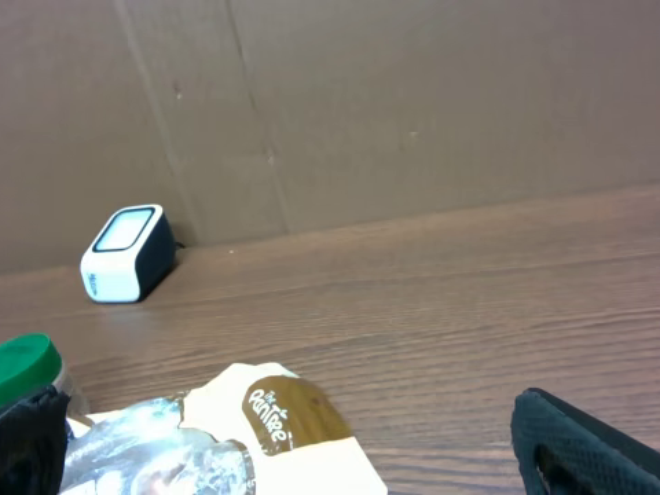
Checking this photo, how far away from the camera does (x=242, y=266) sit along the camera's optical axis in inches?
23.18

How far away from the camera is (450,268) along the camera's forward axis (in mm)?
483

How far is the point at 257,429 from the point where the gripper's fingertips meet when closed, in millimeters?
214

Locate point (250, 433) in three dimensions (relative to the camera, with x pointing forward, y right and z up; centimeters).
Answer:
(28.5, -5.1, -12.0)

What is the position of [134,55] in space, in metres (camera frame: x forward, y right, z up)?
(0.565, -0.257, 0.252)

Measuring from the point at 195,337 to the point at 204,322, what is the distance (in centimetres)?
2.5

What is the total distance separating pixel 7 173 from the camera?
673 mm

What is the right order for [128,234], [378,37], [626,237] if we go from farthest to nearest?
1. [128,234]
2. [378,37]
3. [626,237]

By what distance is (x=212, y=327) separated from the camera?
468mm

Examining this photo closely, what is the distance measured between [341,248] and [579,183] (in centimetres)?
30.7

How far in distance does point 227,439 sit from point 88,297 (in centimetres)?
41.3

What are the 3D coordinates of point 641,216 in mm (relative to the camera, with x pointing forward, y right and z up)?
(503, 336, 34)

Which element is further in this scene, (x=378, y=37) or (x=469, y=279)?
(x=378, y=37)

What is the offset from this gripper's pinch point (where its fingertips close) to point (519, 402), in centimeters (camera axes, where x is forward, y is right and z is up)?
(0.2, 4.7, 0.2)

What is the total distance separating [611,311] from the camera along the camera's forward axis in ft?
1.240

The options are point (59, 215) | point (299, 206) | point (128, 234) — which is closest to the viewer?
point (128, 234)

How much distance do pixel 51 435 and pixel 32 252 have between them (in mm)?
783

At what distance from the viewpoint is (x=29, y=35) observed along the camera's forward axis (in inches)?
22.34

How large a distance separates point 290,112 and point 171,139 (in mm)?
177

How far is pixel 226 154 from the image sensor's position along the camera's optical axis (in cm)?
61.4

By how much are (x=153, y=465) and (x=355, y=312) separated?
23.0 cm

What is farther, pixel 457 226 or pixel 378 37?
pixel 457 226

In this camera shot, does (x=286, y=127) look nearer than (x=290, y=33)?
No

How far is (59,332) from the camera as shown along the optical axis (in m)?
0.523

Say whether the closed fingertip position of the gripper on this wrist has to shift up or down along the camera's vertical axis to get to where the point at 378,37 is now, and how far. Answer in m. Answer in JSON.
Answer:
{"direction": "up", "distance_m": 0.280}

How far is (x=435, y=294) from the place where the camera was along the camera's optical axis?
0.447m

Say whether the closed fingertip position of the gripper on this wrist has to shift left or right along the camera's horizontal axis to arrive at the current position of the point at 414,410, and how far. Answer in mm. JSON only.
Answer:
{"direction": "right", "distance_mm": 67}
